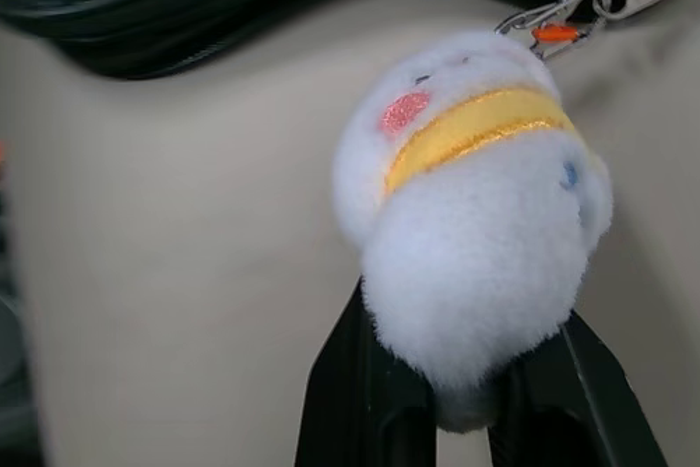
Query: For a two-finger grasp, how wide is the white plush charm?
Options: 2.3 centimetres | 3.7 centimetres
Result: 3.7 centimetres
Query: How far is the white plush charm from where the picture was taken?
Options: 1.7 centimetres | 3.3 centimetres | 6.4 centimetres
Result: 6.4 centimetres
